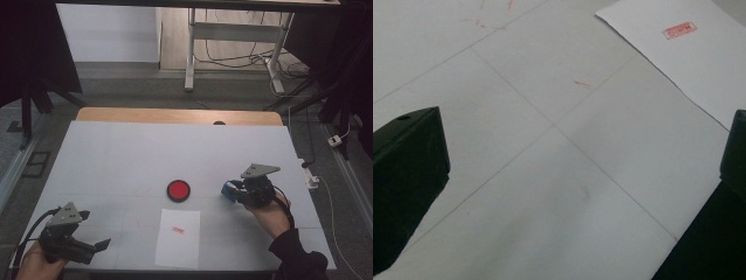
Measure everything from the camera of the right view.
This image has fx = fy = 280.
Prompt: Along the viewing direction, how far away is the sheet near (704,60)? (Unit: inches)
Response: Approximately 9.1 inches.

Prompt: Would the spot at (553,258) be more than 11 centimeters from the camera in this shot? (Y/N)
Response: Y.

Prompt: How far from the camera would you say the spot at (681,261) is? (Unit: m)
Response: Estimated at 0.163 meters.

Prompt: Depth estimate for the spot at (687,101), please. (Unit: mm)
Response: Approximately 212 millimeters.

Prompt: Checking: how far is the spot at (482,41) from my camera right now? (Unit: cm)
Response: 21.8 centimeters from the camera.

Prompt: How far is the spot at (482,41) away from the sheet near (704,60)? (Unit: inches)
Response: 7.2 inches or so.

